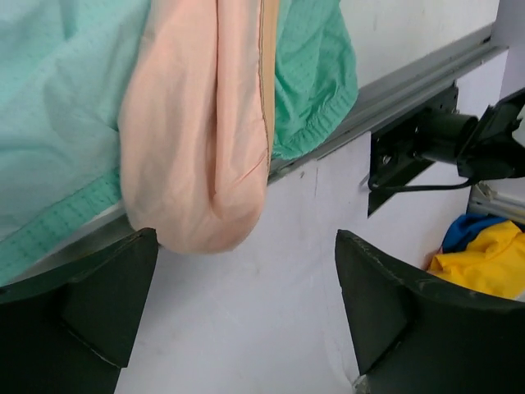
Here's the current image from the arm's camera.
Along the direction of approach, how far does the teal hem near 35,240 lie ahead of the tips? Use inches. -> approx. 0.7 inches
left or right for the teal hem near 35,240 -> left
